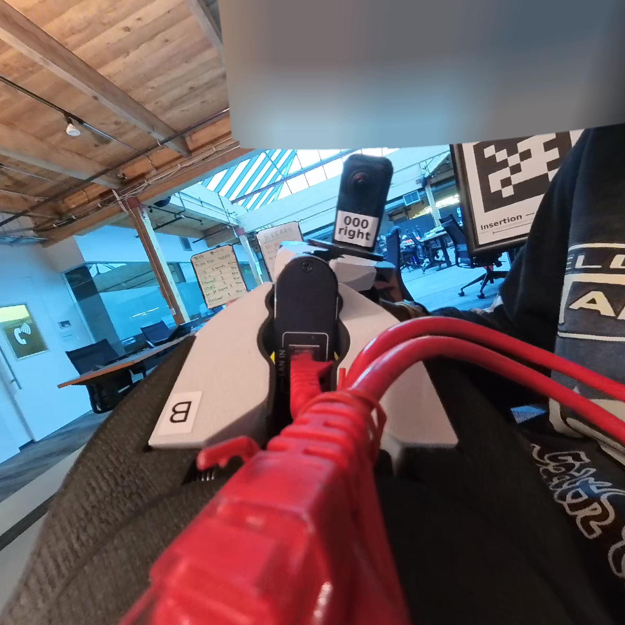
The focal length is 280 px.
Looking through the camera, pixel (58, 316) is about 4.7 m away.
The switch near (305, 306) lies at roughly 0.1 m from the camera.
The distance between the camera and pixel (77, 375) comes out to 4.7 m.
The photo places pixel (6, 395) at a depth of 3.7 m.
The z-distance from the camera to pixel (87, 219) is 4.6 m.
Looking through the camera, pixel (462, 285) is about 3.7 m away.
